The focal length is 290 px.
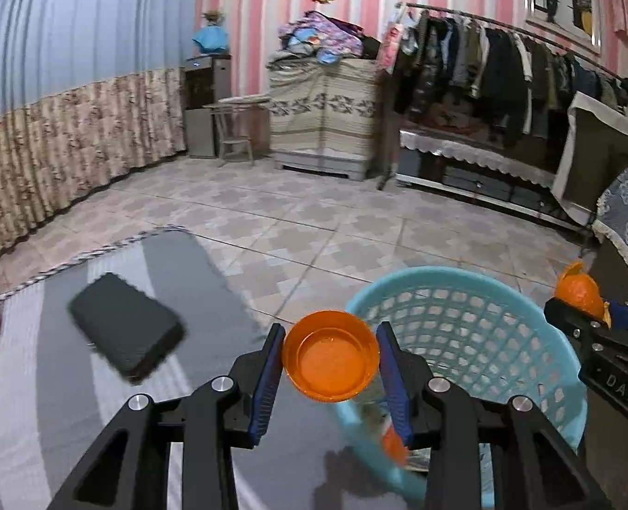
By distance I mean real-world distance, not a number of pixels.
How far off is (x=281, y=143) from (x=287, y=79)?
1.584 ft

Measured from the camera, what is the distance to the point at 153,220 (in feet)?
4.77

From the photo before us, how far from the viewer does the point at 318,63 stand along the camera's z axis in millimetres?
1573

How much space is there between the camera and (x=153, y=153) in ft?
7.58

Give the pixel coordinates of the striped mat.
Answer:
[28, 383]

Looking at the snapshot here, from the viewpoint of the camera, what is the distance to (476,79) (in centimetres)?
123.8

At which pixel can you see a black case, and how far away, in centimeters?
(124, 325), 22.0 centimeters

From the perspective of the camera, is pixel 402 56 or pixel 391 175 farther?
pixel 391 175

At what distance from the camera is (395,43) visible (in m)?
1.32

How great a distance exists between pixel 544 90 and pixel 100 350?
2050 mm

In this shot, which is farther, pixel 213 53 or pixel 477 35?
pixel 213 53

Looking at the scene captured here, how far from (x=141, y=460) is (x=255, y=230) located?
1.34 meters

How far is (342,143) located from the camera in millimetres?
1832

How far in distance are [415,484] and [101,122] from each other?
272.8cm

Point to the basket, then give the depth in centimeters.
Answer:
(534, 317), 23.5 centimeters

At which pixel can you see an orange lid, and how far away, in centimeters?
(330, 356), 11.3 centimeters

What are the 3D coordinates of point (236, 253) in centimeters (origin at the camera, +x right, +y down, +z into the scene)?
(-33.0, -0.6, 119.6)

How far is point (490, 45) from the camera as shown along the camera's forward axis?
110.5 cm

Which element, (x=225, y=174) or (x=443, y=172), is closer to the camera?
(x=443, y=172)

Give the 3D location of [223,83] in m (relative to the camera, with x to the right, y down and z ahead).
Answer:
(-0.857, -1.591, 2.232)

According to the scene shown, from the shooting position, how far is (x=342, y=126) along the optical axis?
5.814ft
